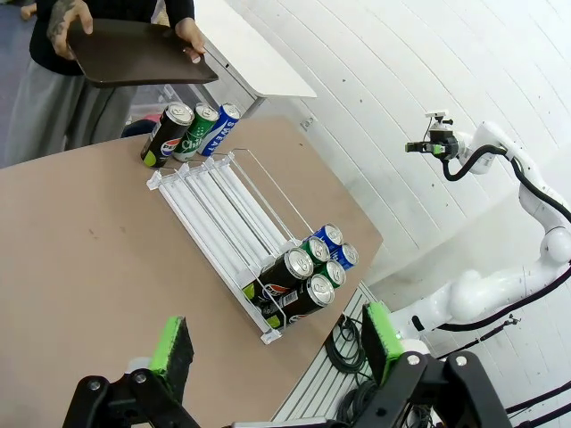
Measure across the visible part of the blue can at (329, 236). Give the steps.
Real size ≈ 4.8 cm
Edge pixels: (321, 228), (338, 245)
Size in pixels = √((338 - 321)² + (245 - 228)²) = 24 px
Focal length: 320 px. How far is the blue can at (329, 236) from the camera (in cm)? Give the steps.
Distance = focal length · real size / size in pixels = 320 · 4.8 / 24 = 64.0 cm
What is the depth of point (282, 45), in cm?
203.2
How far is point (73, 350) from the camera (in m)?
0.344
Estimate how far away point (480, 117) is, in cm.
157.2
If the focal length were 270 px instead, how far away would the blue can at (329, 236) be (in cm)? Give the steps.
Distance = focal length · real size / size in pixels = 270 · 4.8 / 24 = 54.0 cm
